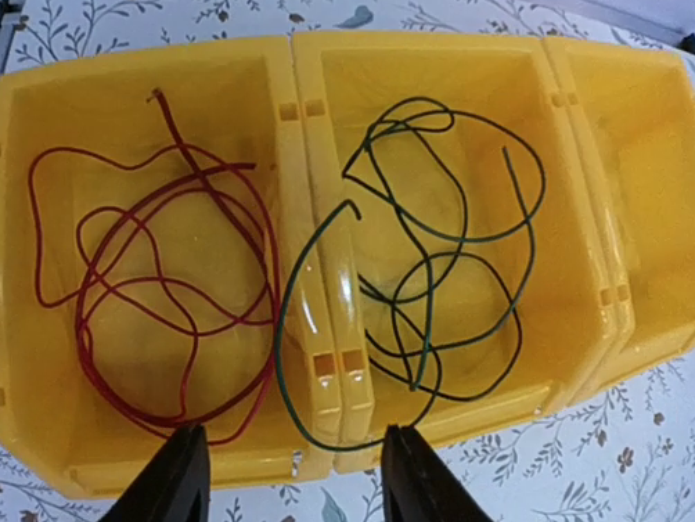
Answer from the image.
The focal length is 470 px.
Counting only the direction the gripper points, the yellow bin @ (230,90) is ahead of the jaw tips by 12.7 centimetres.
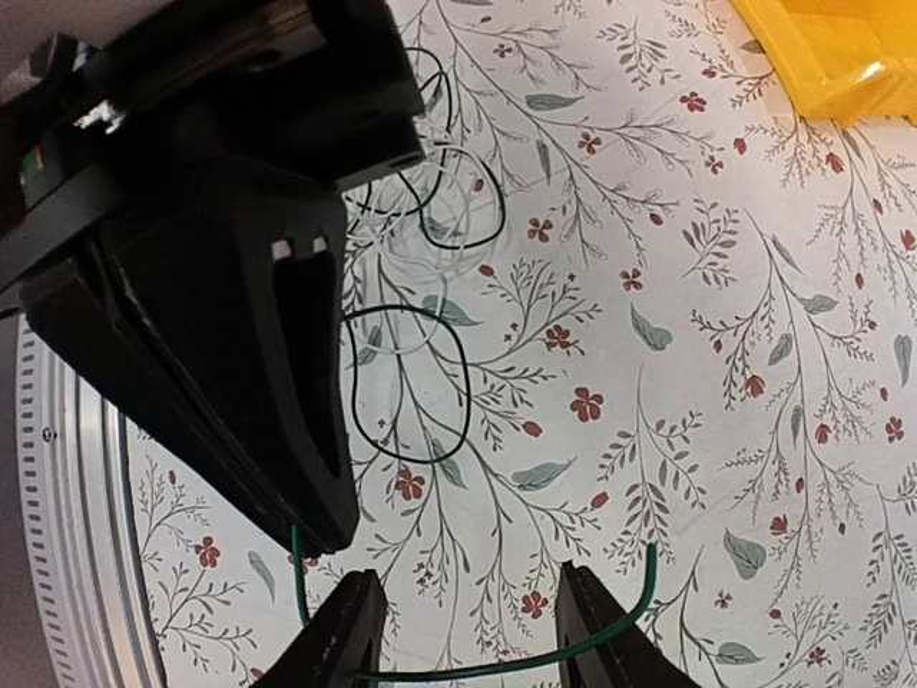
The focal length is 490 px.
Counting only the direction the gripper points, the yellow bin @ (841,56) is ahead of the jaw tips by 25.3 centimetres.
